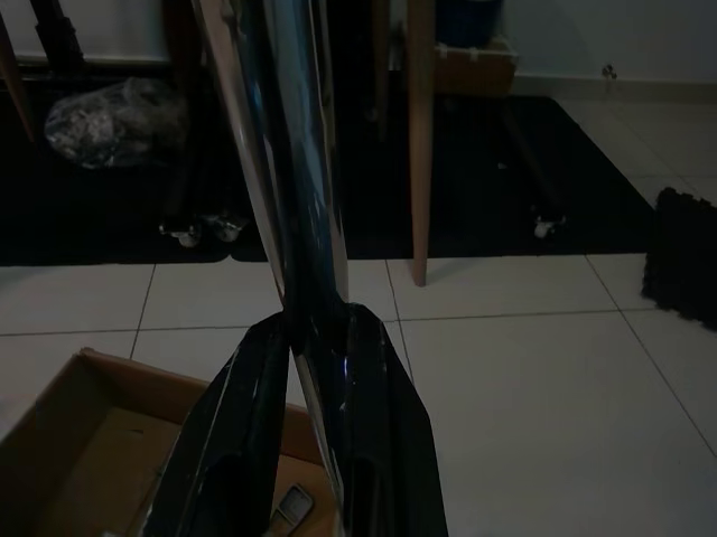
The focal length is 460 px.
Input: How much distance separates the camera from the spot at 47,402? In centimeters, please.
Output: 59.5 cm.
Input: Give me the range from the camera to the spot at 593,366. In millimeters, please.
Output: Close to 902 mm.
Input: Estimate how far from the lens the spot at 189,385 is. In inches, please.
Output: 24.8 in.
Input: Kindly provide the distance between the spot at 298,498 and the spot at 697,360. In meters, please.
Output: Straight line: 0.851 m.
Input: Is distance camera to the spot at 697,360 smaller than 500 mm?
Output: No.
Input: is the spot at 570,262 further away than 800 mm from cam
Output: Yes.
